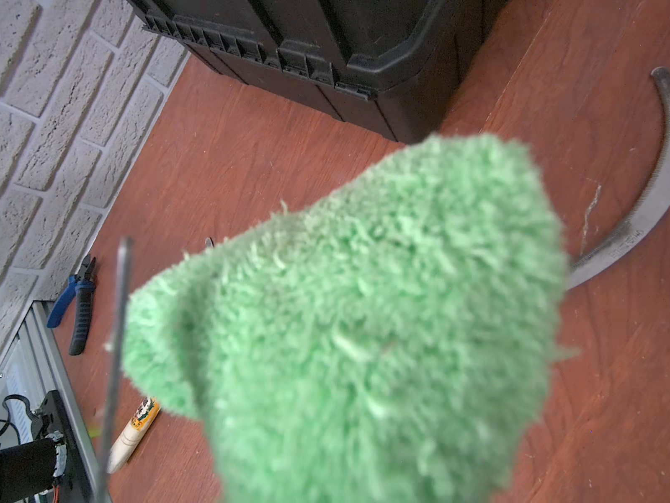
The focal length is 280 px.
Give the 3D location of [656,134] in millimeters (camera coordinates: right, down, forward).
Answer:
(220, -74, 184)

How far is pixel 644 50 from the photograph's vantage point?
0.194 meters

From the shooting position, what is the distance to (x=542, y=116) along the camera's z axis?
0.715ft

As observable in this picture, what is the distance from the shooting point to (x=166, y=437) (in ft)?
1.138

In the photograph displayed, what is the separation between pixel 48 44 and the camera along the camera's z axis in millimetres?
444

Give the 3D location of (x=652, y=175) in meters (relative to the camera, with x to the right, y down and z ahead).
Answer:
(0.211, -0.047, 0.179)

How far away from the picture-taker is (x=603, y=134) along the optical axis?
0.197m

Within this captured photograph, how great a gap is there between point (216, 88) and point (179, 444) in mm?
456

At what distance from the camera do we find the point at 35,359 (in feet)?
1.742

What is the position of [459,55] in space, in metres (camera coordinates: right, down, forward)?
(0.099, -0.145, 0.218)

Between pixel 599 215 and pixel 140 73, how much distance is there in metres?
0.707

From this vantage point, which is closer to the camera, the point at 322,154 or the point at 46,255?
the point at 322,154

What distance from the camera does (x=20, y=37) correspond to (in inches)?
16.67

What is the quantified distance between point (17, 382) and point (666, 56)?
948 millimetres

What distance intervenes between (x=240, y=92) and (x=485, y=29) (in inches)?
12.66

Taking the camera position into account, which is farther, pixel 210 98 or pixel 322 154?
pixel 210 98

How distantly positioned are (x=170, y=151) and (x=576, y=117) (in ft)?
1.717

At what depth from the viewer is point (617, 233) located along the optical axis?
18.0 cm

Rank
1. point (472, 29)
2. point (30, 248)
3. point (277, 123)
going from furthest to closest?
1. point (30, 248)
2. point (277, 123)
3. point (472, 29)

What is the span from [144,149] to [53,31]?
0.187m

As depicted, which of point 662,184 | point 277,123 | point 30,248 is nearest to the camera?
point 662,184

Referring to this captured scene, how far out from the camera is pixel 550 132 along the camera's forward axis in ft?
0.701

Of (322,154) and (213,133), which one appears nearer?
(322,154)
